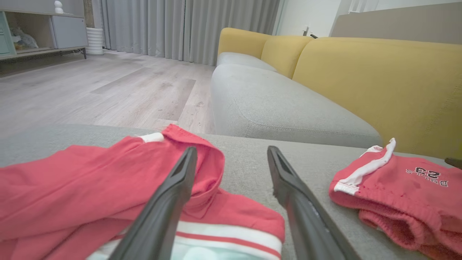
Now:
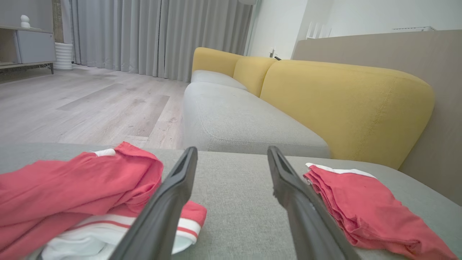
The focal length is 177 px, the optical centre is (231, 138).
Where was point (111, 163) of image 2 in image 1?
[162, 151]
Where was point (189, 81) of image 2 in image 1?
[214, 65]
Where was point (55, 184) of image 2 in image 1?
[94, 180]
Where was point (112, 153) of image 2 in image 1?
[161, 138]
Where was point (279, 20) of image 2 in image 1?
out of view
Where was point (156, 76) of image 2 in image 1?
[181, 59]
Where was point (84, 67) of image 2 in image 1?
[114, 52]
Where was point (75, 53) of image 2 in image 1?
[105, 38]
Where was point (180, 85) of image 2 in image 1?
[205, 69]
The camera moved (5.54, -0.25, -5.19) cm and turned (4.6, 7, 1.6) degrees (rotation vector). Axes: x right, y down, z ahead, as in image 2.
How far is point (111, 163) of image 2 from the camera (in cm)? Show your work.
Same point in image 1: (162, 151)
Lens distortion: small
With the camera's turn undone = (162, 151) rotated by (-4.6, -7, -1.6) degrees = (135, 169)
Shift in x = 135 - 111 = 24 px
Pixels from centre = 135 - 231 = -96 px
Depth = (focal length * move right - pixels from centre * move ahead) / shift = (177 * 5.54 - (-96) * (-5.19)) / 24 = (980.58 - 498.24) / 24 = 482.34 / 24 = 20.1 cm
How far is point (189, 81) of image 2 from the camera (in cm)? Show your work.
Same point in image 1: (214, 65)
Lens distortion: small
With the camera's turn undone = (214, 65) rotated by (-4.6, -7, -1.6) degrees = (191, 81)
Shift in x = 191 - 189 = 2 px, too small to triangulate
Depth: about 342.6 cm
